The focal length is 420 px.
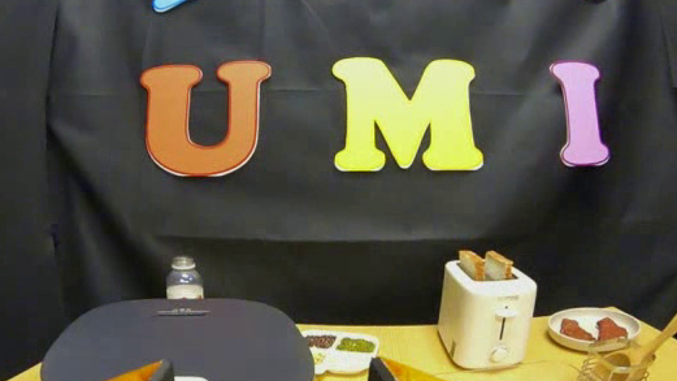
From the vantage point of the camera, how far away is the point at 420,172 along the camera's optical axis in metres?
0.92

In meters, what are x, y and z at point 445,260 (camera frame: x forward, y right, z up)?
(0.915, 0.247, -0.181)

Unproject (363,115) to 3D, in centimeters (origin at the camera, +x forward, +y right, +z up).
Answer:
(92.3, 5.8, 19.3)

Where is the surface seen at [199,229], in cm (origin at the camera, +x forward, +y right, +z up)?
(89.1, -31.2, -10.1)

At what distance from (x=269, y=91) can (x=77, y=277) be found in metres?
0.72

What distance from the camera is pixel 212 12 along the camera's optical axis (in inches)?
35.85

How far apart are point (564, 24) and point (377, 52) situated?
55.5 cm

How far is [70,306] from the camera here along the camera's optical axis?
0.86 meters

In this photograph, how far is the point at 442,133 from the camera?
92.6 centimetres

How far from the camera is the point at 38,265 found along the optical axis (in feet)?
2.57

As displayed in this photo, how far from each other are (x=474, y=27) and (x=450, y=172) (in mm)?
425

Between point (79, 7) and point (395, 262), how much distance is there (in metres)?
1.11

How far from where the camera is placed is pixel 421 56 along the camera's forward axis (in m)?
0.93

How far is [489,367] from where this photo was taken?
545 mm

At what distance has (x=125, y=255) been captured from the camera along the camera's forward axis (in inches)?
35.38

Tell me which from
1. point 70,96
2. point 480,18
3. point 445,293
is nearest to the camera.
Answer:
point 445,293

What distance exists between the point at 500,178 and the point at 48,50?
1.19 metres

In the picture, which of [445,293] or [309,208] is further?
[309,208]

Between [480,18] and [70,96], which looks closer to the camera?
[70,96]

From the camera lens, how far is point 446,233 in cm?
91.4

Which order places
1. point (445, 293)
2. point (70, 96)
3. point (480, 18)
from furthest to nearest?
point (480, 18), point (70, 96), point (445, 293)

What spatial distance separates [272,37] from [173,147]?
0.38 m
